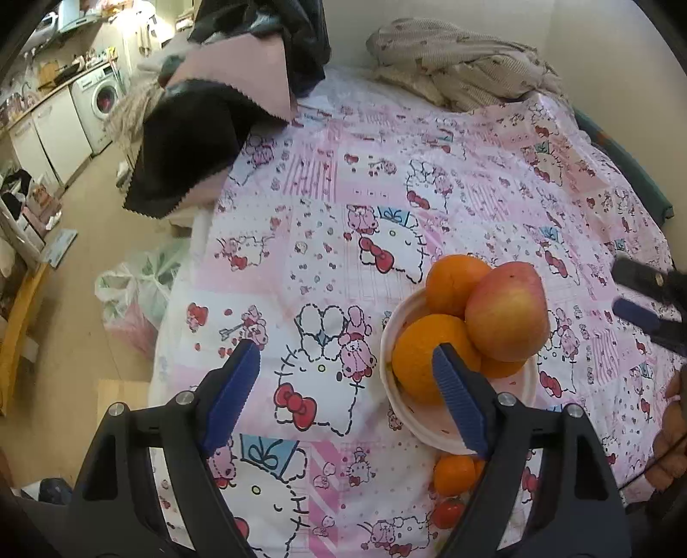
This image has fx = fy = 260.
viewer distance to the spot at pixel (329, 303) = 289 millimeters.
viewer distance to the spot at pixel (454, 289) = 237 millimeters.
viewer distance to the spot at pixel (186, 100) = 233 millimeters.
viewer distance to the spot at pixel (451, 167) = 486 millimeters.
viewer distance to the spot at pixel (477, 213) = 418 millimeters.
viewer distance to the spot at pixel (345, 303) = 292 millimeters.
